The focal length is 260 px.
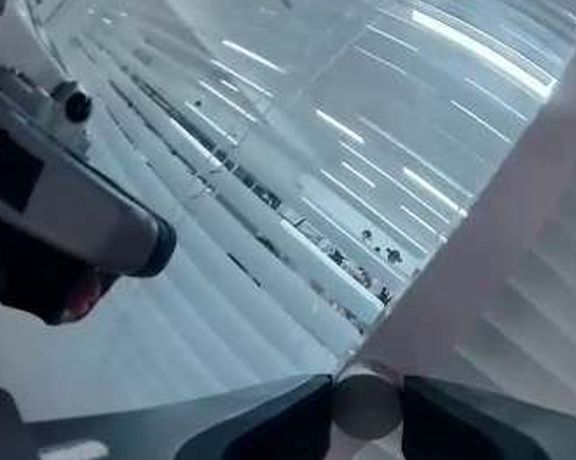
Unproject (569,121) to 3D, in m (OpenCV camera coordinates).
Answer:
(0.133, -0.060, 0.078)

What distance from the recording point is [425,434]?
6.5 cm

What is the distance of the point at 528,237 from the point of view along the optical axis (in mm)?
82

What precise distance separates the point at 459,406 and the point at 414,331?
0.042 metres

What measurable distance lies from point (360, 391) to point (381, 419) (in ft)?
0.051

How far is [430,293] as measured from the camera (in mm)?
95

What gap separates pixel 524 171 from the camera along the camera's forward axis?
0.281 feet

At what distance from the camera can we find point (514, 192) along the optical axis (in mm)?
87

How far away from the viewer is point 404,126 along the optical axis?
149mm

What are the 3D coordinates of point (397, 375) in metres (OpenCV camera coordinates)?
(0.045, 0.065, 0.099)

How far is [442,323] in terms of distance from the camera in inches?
3.59

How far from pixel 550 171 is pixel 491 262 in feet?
0.178

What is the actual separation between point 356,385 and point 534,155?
13.1 cm

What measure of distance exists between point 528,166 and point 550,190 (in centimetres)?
1.6

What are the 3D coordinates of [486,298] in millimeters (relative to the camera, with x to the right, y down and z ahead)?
(80, 28, 85)

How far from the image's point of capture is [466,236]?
0.093 meters

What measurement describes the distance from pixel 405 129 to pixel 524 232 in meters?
0.096

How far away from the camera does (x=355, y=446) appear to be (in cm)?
9.2
